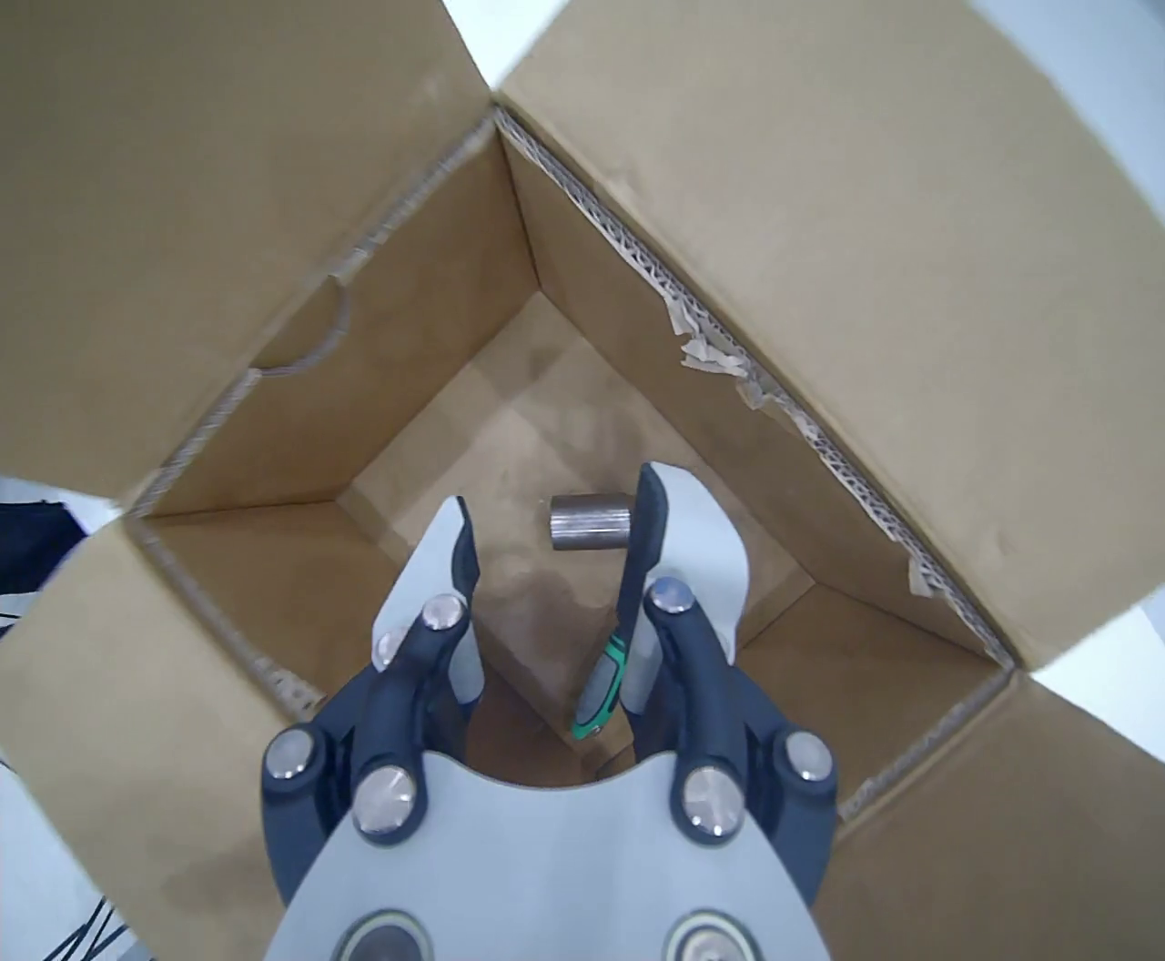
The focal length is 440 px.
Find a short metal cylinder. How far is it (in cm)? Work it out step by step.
Location: (592, 522)
Edge pixels: (591, 494), (592, 549)
Span in pixels = sqrt((592 - 591)**2 + (549 - 494)**2) = 55 px
Actual span ~ 3.7 cm
Distance = focal length * actual span / span in pixels = 440 * 3.7 / 55 = 29.6 cm
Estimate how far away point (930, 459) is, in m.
0.149
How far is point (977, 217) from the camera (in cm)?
13.1
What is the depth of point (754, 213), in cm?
14.7
